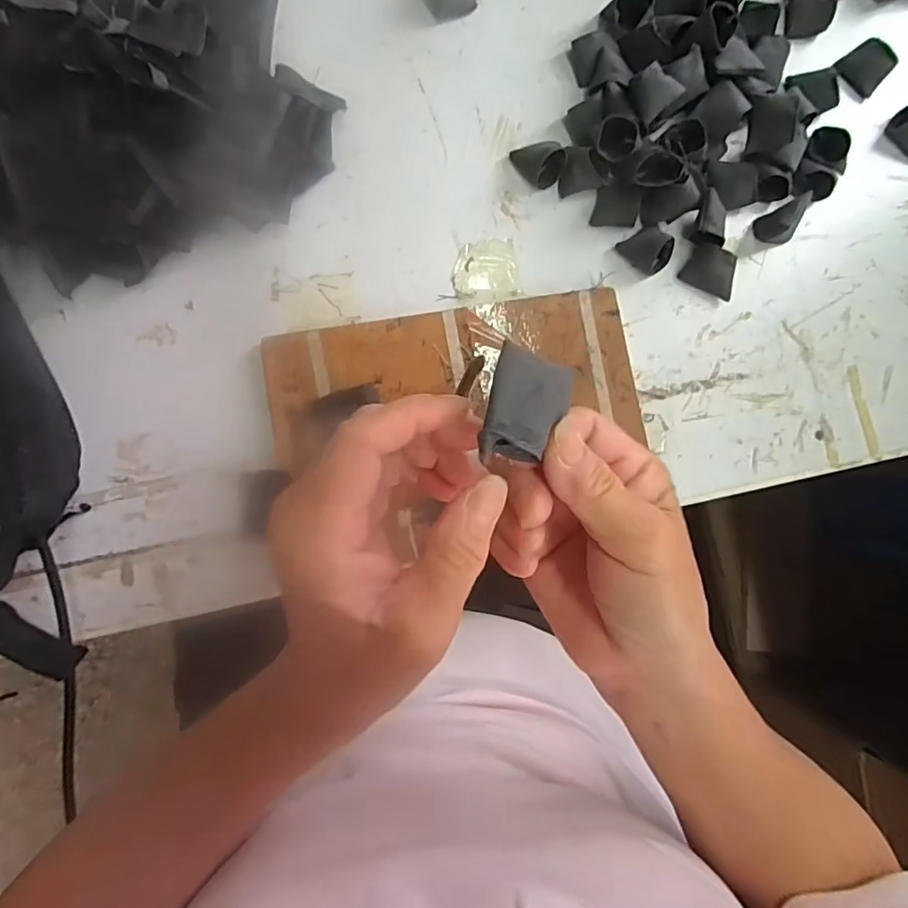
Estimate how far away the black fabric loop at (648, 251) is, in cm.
42.9
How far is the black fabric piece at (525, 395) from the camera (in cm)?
18.1
